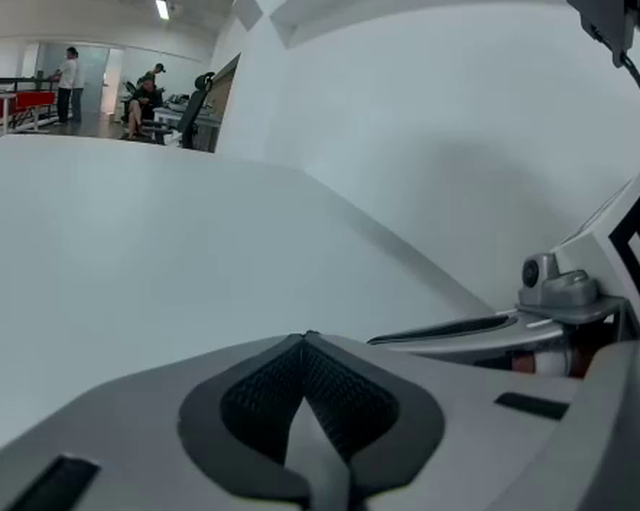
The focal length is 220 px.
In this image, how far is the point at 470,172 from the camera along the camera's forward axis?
13.09 inches

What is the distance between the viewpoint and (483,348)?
89mm

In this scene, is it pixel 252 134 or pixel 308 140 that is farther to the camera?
pixel 252 134

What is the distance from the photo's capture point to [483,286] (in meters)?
0.330

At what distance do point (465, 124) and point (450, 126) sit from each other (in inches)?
1.25

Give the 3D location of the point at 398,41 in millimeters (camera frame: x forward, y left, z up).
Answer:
(391, -214, 539)

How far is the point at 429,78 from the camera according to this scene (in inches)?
14.07

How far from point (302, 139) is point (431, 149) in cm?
49.3

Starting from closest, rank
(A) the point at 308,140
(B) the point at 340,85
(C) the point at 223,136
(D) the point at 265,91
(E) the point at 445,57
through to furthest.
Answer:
(E) the point at 445,57 < (B) the point at 340,85 < (A) the point at 308,140 < (D) the point at 265,91 < (C) the point at 223,136

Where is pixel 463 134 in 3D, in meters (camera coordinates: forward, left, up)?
(0.331, -0.270, 0.215)

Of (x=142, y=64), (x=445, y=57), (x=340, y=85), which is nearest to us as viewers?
(x=445, y=57)

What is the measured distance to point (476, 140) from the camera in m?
0.315

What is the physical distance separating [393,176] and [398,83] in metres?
0.238

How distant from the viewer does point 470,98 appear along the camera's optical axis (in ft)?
1.004

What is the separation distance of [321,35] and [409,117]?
602 mm

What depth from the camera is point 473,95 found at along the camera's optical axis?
0.987 feet

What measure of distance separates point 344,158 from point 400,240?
0.945 ft

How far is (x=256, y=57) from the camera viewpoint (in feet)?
2.999

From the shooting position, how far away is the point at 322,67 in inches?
24.29

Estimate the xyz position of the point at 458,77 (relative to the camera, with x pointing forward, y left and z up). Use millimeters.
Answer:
(311, -284, 341)

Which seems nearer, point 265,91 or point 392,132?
point 392,132

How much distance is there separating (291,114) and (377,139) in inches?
19.62
